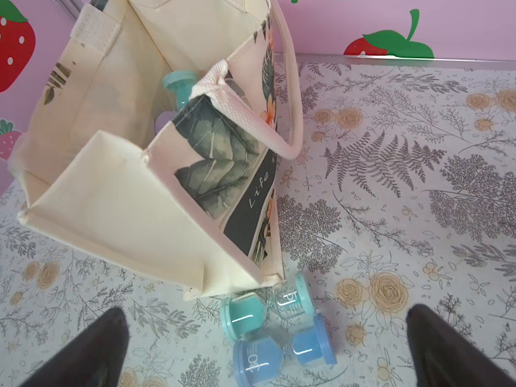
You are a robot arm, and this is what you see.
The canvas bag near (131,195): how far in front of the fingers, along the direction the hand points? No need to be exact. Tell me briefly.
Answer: Close to 12 cm.
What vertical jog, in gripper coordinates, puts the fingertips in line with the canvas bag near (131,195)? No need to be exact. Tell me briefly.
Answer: Move 3 cm down.
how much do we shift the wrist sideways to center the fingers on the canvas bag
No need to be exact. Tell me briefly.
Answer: 10 cm to the left, roughly.
